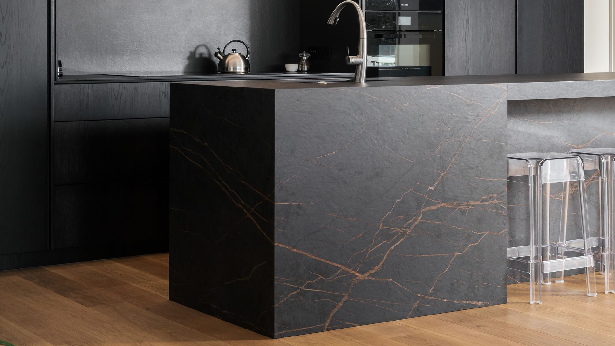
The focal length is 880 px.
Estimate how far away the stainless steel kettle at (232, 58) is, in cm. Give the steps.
Opposite edges: (213, 54), (249, 54)
Physical size ≈ 21.3 cm
Apparent size = 249 − 213 = 36 px
Depth = focal length × physical size / apparent size = 880 × 21.3 / 36 = 520.7 cm
